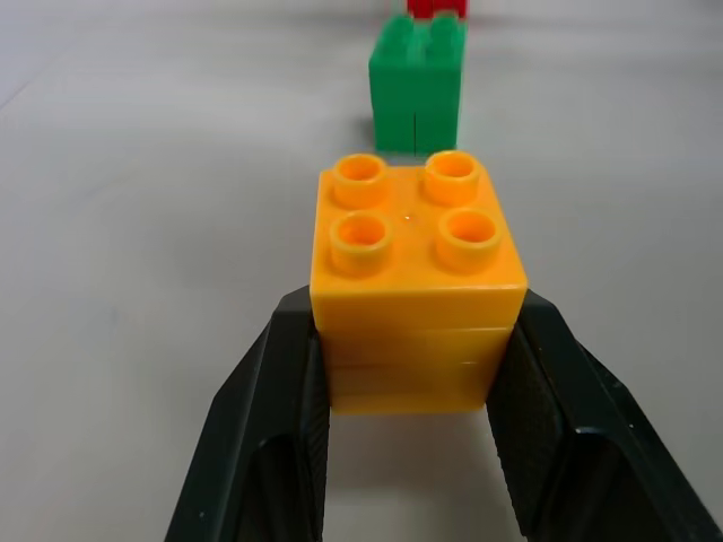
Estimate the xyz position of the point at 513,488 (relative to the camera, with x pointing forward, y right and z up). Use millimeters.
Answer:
(71, 24, -36)

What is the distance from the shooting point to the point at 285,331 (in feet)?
0.229

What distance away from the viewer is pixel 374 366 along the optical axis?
0.076 meters

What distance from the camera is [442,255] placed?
69mm

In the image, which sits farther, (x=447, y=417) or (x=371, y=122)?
(x=371, y=122)

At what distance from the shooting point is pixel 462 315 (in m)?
0.068

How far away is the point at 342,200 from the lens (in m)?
0.081

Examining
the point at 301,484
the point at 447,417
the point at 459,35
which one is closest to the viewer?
the point at 301,484

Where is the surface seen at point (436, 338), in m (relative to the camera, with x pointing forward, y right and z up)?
(0.072, 0.011, -0.011)

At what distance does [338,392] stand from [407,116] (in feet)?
0.368

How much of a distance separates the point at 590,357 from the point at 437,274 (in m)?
0.026

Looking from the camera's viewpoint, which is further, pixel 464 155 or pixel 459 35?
pixel 459 35

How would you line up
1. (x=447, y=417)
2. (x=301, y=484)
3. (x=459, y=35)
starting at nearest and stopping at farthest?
(x=301, y=484), (x=447, y=417), (x=459, y=35)

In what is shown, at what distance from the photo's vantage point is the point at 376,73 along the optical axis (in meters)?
0.151

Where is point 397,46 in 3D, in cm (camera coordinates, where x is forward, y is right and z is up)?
(15.3, 1.1, 7.6)

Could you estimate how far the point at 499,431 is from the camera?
0.251 ft

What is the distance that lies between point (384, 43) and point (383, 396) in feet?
0.413

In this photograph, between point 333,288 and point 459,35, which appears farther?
point 459,35

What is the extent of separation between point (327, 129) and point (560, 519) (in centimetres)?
15.9

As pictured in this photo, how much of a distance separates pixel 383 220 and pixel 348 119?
128mm

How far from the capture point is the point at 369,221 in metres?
0.074

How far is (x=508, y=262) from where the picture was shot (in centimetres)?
6.9
